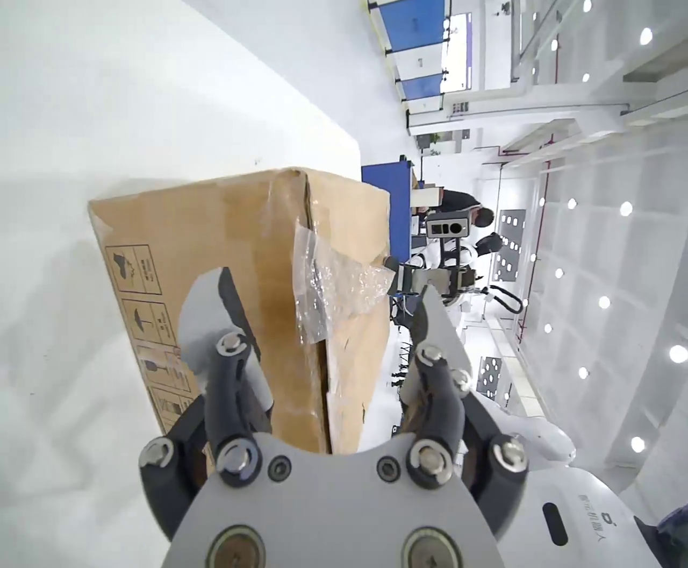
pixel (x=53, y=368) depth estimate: 0.149 meters.
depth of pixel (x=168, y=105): 0.217 meters.
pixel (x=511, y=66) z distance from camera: 4.702 meters.
